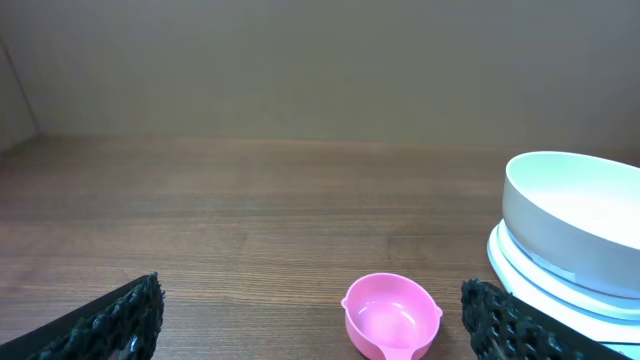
Suppose the image is mirrored across its horizontal midline. Is the scale at <601, 314> then left or right of centre? right
Sorting the image centre and the scale at <601, 314> by x ascending, which comes first, the object or the centre? the centre
